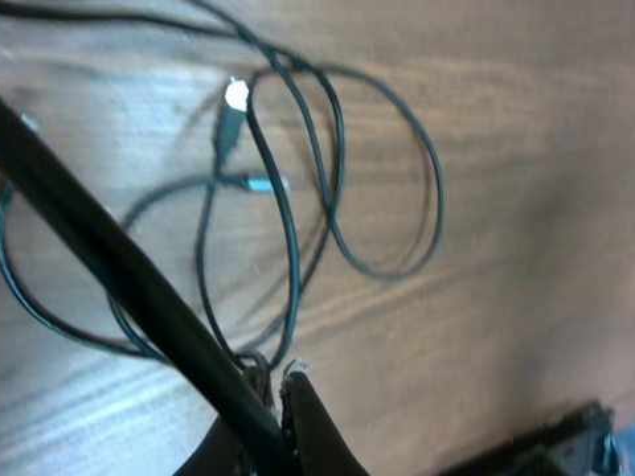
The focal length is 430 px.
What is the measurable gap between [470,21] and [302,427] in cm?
34.0

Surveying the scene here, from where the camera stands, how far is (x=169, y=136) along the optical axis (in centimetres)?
23.8

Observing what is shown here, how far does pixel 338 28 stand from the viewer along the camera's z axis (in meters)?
0.28

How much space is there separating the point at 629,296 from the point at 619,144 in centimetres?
18.1

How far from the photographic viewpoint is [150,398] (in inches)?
10.40

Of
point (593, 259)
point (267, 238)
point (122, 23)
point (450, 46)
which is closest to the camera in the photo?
point (122, 23)

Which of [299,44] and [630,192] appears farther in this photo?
[630,192]

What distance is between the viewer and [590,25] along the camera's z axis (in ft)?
1.27

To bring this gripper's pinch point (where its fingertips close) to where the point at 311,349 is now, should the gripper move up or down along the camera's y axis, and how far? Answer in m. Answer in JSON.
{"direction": "down", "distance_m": 0.048}

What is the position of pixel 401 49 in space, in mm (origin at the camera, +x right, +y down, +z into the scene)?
(57, -130, 301)

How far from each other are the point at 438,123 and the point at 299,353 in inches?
7.85

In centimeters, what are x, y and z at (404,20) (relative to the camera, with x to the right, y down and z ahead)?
(5.9, -14.8, 29.7)

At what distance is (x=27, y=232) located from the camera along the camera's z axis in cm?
21.3

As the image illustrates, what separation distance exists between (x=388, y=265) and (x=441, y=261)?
5.3 cm

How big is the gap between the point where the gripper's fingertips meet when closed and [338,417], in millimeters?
271

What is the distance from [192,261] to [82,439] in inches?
5.03

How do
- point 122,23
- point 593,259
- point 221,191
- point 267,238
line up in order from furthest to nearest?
point 593,259, point 267,238, point 221,191, point 122,23

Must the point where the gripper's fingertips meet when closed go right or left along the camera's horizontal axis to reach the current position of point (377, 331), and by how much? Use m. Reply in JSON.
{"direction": "right", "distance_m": 0.056}

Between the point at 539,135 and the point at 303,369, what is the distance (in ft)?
0.92

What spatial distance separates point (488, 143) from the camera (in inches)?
14.11

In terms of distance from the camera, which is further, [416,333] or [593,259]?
[593,259]

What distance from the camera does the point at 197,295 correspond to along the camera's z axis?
0.27 m

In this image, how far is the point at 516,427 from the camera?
46.2 centimetres

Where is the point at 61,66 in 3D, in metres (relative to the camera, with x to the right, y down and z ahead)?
(-0.130, -0.087, 0.206)

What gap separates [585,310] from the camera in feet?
1.56

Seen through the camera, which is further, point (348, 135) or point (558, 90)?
point (558, 90)

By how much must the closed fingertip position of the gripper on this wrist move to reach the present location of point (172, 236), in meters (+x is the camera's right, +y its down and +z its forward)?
(-0.078, -0.035, 0.156)
